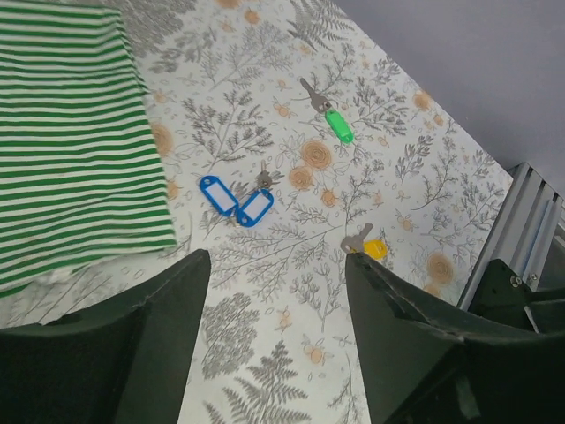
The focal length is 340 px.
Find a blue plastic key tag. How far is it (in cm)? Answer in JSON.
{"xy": [213, 187], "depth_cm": 34.1}
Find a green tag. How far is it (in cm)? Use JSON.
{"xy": [334, 118], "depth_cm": 43.4}
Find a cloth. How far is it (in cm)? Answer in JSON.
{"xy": [83, 185], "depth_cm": 28.9}
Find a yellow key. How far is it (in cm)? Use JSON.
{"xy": [375, 247], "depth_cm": 38.7}
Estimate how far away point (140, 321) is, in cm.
8.1
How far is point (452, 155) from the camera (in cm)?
49.9
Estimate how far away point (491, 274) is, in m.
0.428
